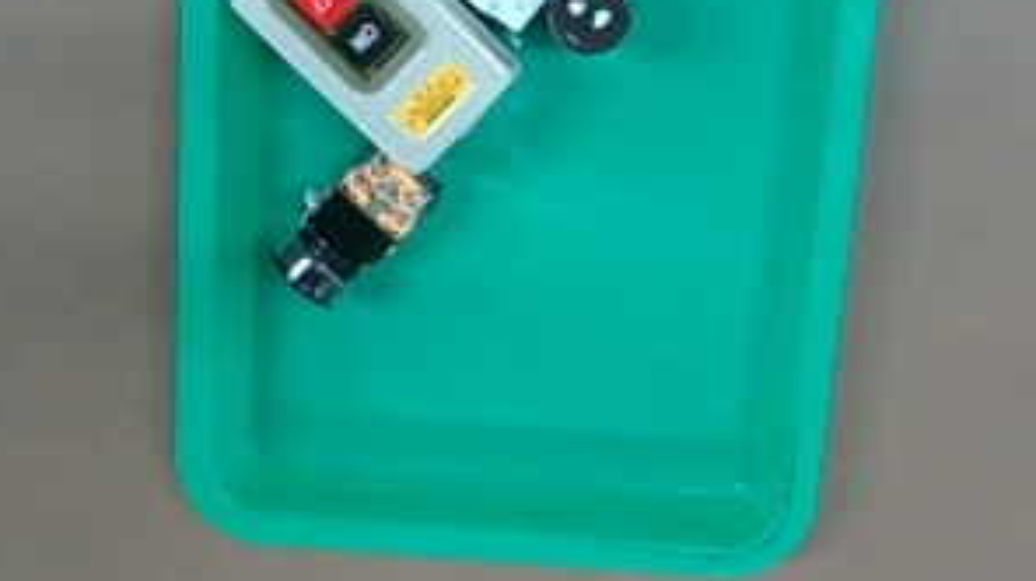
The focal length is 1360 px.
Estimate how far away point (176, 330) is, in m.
0.544
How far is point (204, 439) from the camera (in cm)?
55.6
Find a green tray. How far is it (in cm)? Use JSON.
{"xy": [785, 355], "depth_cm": 55.7}
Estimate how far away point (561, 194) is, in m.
0.558
